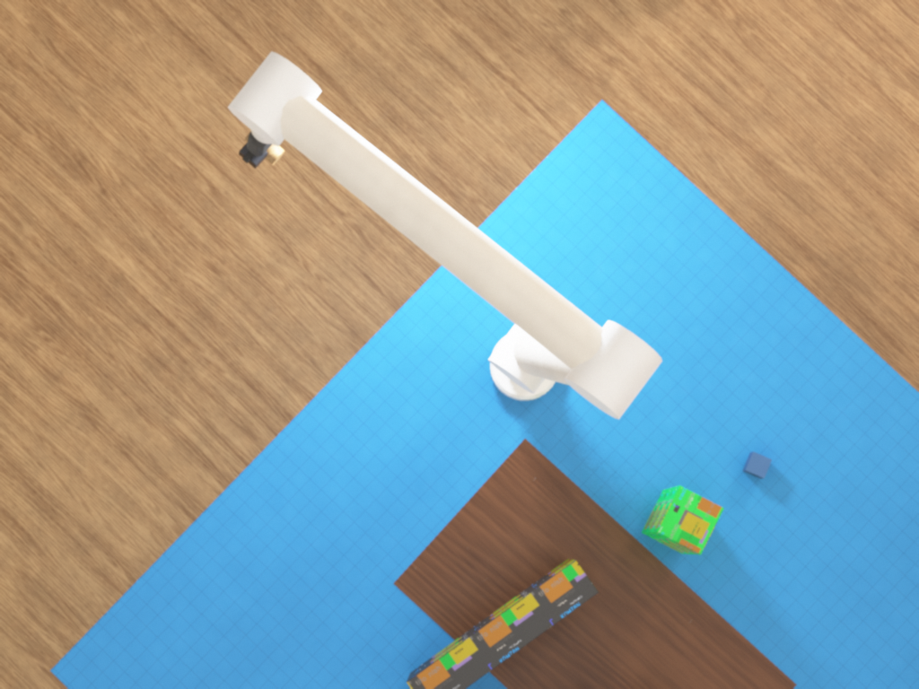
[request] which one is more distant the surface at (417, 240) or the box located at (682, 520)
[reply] the box located at (682, 520)
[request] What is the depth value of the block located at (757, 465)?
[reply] 260 cm
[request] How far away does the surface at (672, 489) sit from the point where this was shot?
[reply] 249 cm
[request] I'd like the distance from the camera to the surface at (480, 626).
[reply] 248 cm
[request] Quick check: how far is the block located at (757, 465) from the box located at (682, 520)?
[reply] 24 cm
